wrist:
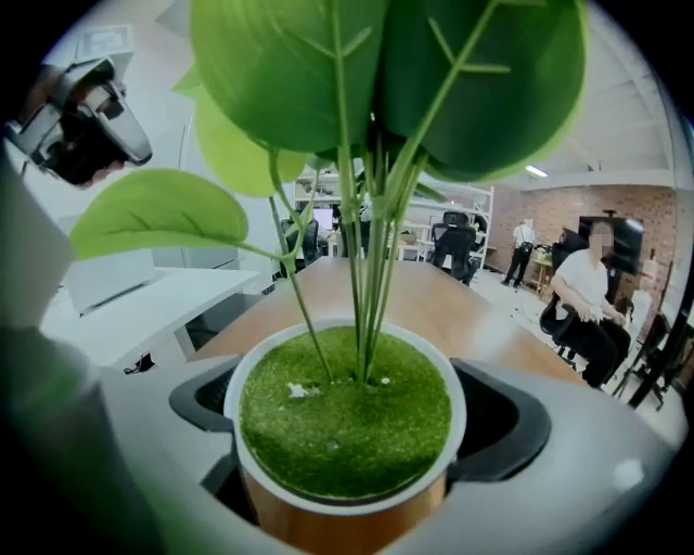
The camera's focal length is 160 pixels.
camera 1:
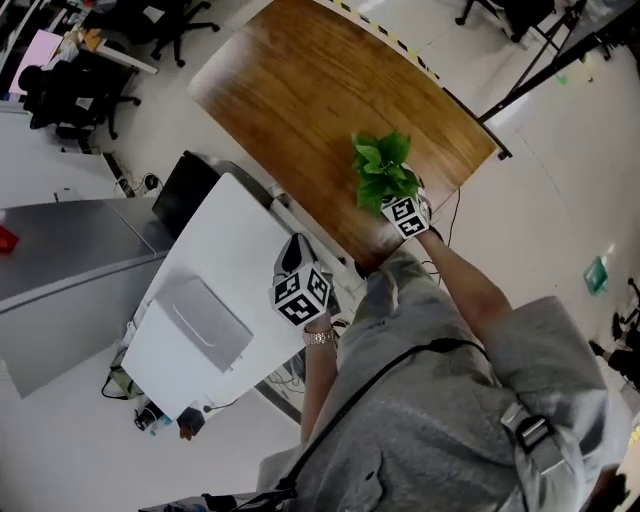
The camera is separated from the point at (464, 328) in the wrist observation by 0.26 m.
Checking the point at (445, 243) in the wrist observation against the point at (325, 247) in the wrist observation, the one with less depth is the point at (445, 243) in the wrist observation.
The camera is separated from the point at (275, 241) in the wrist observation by 2.38 m.
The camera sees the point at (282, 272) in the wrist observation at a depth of 2.74 m.
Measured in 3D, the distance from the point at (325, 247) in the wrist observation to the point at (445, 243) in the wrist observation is 1.60 m.
